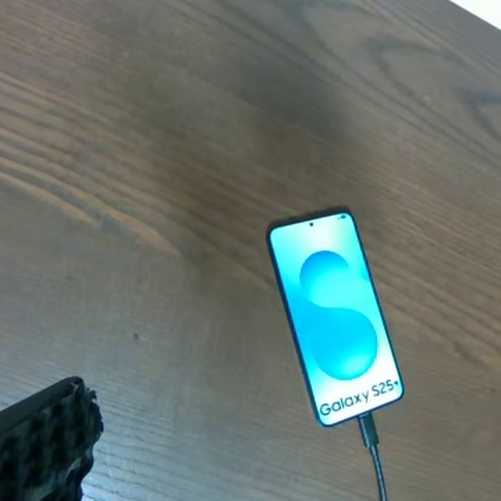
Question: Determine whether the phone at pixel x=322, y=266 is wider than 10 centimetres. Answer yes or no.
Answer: No.

